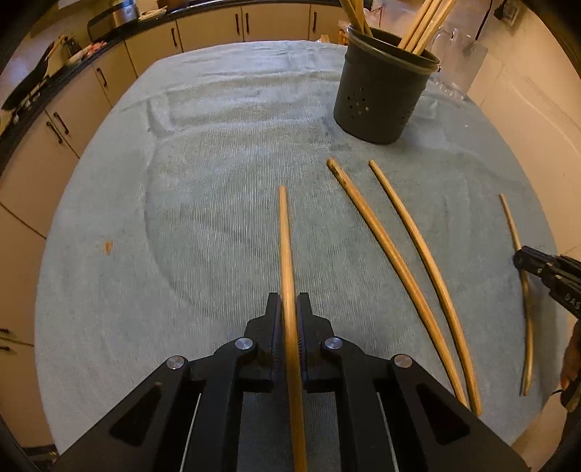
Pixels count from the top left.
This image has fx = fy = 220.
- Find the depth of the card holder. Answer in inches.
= Can't see any card holder.
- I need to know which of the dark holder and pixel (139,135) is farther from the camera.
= pixel (139,135)
